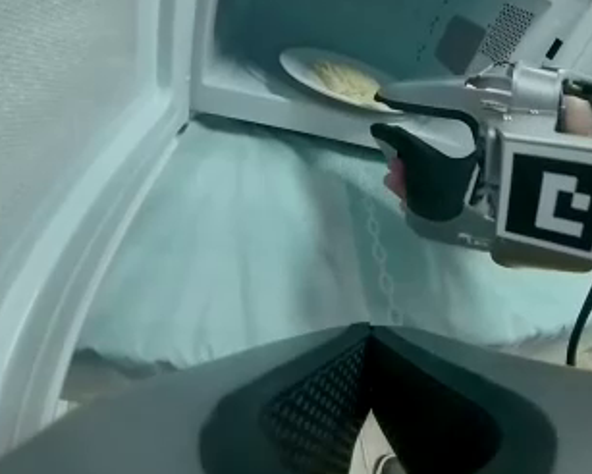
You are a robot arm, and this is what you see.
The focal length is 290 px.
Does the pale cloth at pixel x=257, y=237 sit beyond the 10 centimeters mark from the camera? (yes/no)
yes
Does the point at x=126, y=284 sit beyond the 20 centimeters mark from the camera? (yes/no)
no
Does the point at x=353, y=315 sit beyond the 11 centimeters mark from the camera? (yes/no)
yes
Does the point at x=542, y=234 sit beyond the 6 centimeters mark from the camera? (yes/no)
yes
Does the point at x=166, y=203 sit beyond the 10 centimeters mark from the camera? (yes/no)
yes
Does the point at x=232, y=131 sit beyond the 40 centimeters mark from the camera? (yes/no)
no
